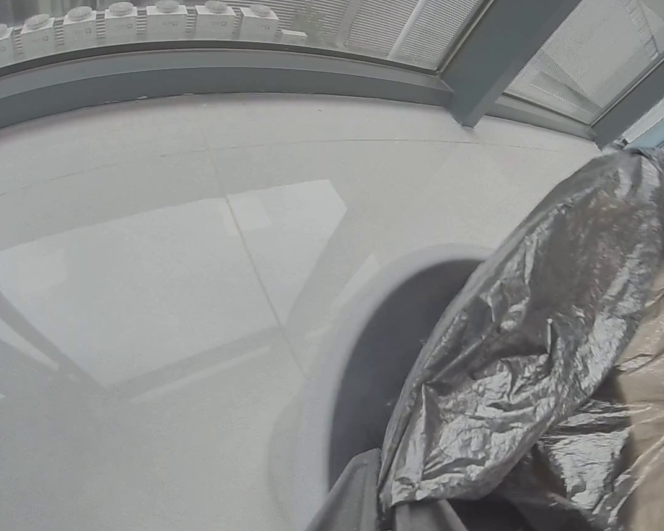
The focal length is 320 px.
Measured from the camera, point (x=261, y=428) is 30 cm away.
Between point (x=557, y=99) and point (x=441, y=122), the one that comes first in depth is point (x=441, y=122).
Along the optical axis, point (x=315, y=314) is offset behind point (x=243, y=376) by 6 cm.
